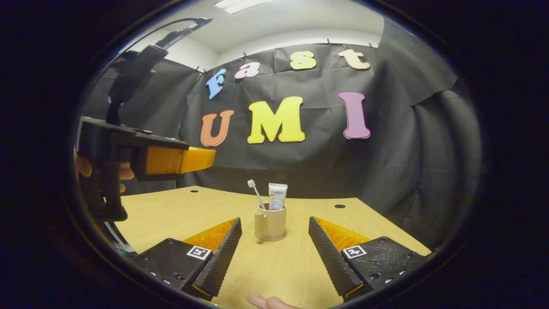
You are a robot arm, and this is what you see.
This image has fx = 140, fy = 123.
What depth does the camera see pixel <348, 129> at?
621 millimetres
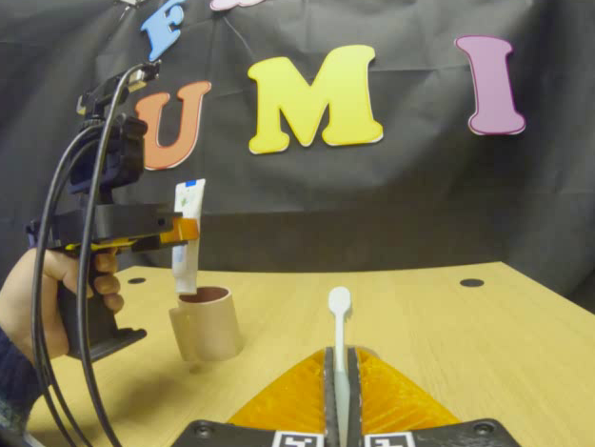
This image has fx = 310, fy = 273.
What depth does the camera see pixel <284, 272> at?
848 millimetres
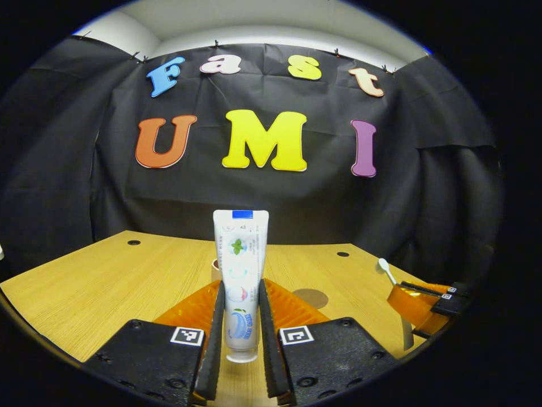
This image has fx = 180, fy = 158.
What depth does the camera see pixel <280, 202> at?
708 millimetres
